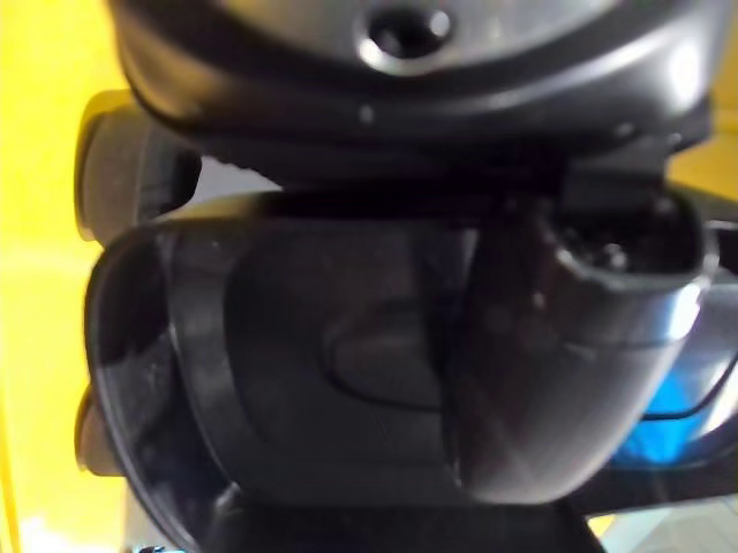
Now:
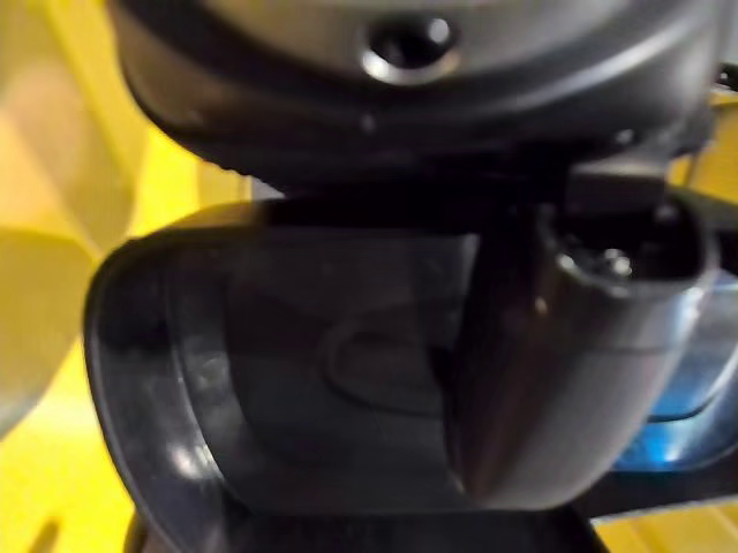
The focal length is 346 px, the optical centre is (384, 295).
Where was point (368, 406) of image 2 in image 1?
moved
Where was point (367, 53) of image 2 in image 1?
moved
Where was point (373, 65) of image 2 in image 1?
moved
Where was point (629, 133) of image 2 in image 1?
on the gripper
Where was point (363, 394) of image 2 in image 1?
moved
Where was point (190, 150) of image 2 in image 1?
on the gripper
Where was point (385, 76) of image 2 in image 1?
moved
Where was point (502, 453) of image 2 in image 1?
on the gripper
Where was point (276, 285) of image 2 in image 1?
moved
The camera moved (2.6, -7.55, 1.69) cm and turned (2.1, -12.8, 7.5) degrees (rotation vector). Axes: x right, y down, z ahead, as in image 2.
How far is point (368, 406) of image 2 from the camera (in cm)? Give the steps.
Match in image 1: it moved, so can't triangulate
Depth by eye ≈ 11.2 cm
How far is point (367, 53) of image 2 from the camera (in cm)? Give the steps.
Match in image 1: it moved, so can't triangulate
Depth by eye ≈ 4.3 cm
